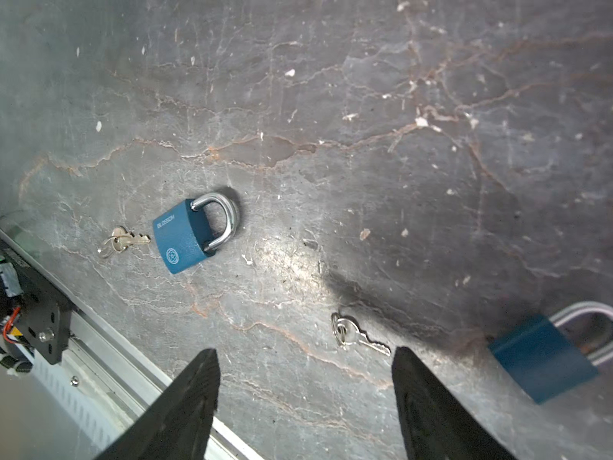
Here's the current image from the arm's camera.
Question: If this image were projected onto a see-through screen, is the blue padlock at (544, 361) on the left or right for viewers on the projector's side? Format: JSON
Answer: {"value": "right"}

Question: The blue padlock would fall on which page of a book spread, right or left, if the image is printed mirrored? Format: JSON
Answer: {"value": "left"}

